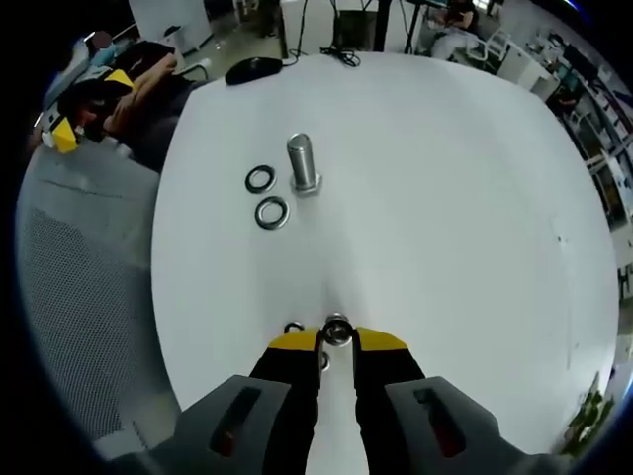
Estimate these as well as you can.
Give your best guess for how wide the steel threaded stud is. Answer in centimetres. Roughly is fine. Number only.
2

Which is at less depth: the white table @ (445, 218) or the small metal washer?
small metal washer

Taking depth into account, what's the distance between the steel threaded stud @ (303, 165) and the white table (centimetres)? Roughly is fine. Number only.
15

